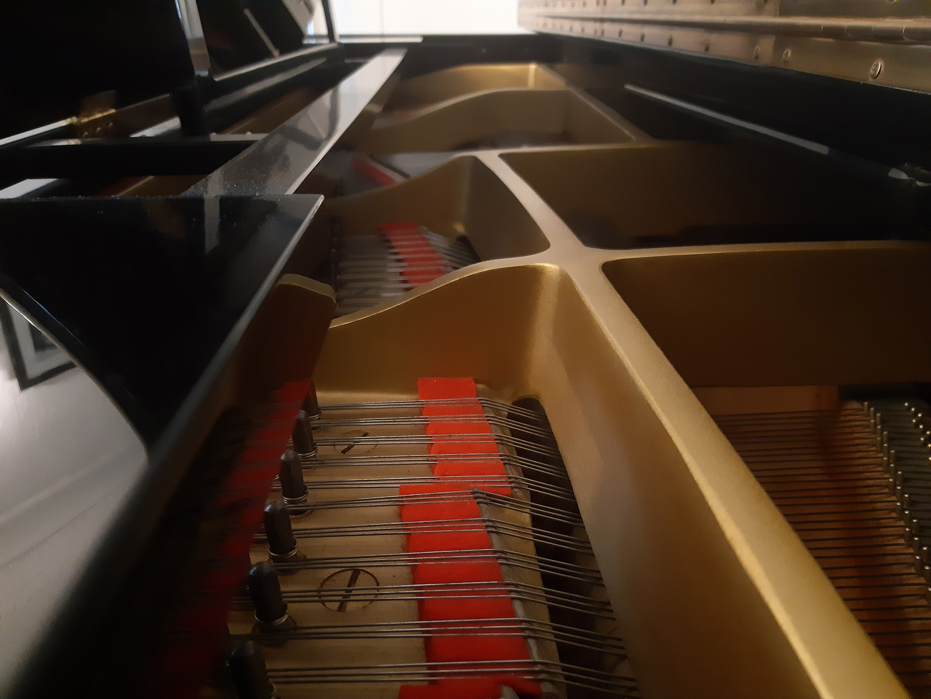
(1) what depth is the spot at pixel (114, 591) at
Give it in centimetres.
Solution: 11.1 centimetres
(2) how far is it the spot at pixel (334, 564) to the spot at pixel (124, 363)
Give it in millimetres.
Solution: 121 millimetres
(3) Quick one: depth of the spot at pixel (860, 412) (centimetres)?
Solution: 31.7 centimetres
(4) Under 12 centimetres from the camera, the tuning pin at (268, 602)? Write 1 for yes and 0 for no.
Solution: 0
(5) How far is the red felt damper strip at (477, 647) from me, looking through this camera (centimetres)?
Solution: 21.6 centimetres
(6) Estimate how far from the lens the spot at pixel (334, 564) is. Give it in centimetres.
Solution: 23.9 centimetres
